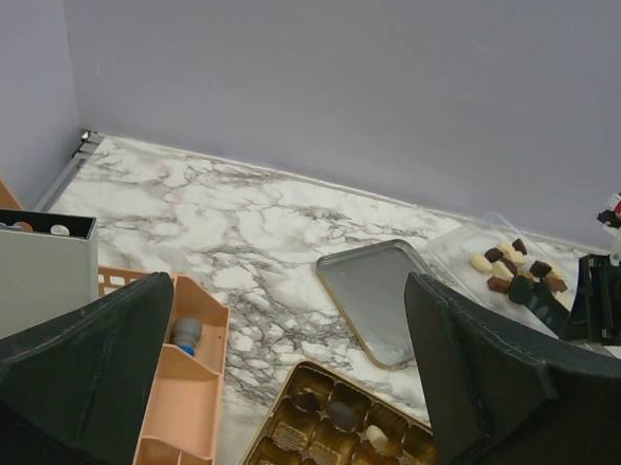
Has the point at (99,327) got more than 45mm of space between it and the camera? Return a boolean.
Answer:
true
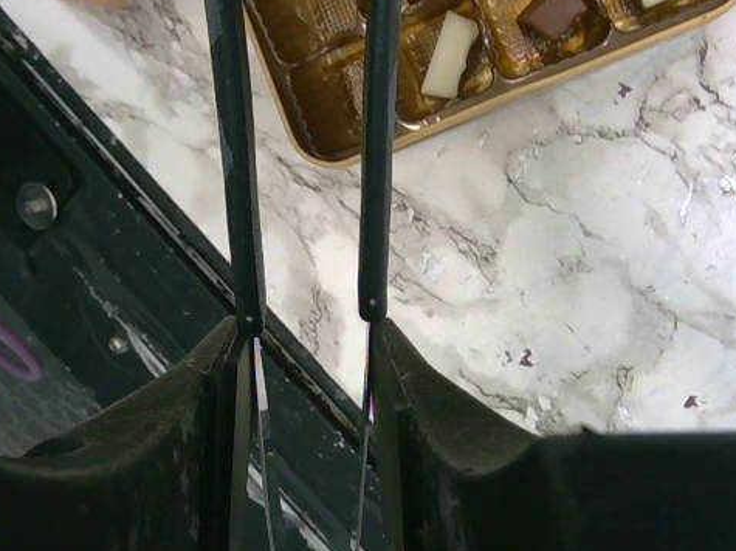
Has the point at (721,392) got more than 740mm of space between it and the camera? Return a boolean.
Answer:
false
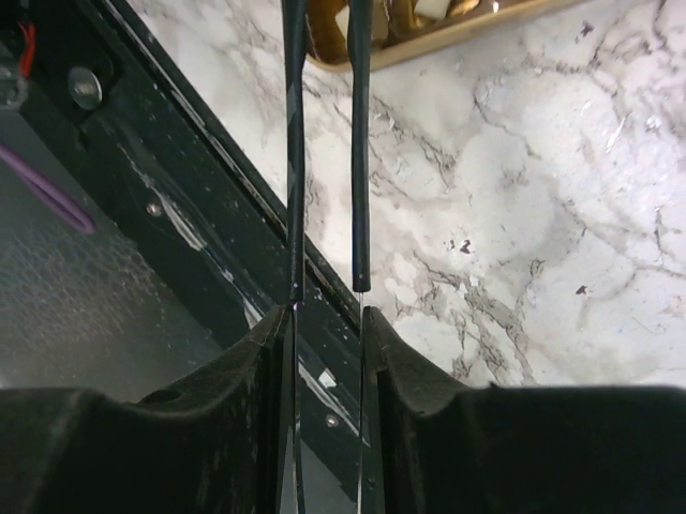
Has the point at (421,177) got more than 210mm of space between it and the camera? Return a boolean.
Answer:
true
